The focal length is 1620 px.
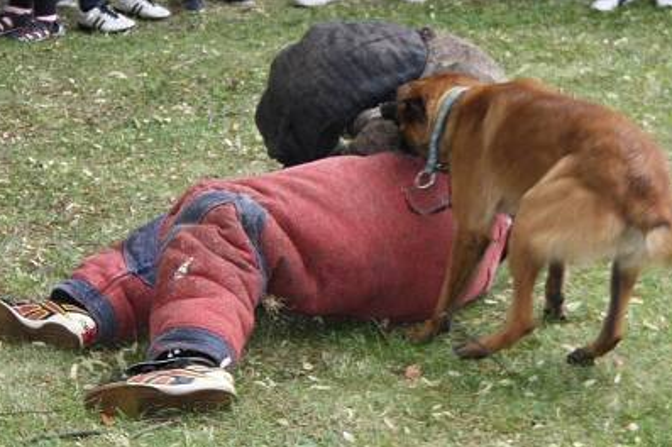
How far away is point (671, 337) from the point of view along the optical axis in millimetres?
5039

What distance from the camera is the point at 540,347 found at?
196 inches

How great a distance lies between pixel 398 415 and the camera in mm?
4465

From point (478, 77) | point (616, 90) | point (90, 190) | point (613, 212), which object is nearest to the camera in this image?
point (613, 212)

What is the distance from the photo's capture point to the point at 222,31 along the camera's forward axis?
938cm

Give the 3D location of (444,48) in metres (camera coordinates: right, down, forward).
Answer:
(0.35, -0.57, 5.24)

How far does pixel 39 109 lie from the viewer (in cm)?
777

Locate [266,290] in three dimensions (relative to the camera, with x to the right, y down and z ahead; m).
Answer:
(-0.20, 0.20, 4.76)

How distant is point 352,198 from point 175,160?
227 centimetres

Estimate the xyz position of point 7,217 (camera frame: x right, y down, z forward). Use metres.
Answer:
(-1.26, -0.02, 6.22)

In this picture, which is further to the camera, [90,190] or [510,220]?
[90,190]

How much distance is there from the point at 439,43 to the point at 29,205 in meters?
1.96

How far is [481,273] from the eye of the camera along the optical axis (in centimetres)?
514

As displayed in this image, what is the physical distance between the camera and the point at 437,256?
16.4 feet

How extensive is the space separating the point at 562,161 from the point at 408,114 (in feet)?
1.92

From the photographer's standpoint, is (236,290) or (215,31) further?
(215,31)

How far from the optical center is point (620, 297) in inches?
181

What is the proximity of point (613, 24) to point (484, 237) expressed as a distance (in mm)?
4880

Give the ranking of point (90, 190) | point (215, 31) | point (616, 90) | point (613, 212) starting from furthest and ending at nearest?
point (215, 31) > point (616, 90) > point (90, 190) > point (613, 212)

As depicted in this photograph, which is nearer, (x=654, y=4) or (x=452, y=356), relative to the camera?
(x=452, y=356)

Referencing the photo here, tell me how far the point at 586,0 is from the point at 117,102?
11.4ft

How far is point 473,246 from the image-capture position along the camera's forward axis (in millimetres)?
4791

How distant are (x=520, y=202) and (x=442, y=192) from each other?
45 centimetres
